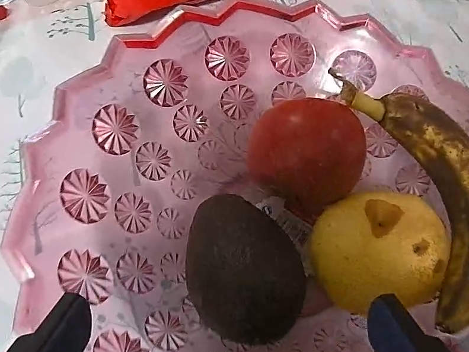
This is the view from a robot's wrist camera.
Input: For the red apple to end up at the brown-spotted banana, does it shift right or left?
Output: right
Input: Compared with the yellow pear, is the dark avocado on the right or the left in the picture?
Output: left
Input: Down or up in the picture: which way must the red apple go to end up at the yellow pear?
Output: down
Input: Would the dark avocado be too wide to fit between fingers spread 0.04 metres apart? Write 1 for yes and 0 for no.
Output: 1
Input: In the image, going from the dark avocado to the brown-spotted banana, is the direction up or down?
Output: up
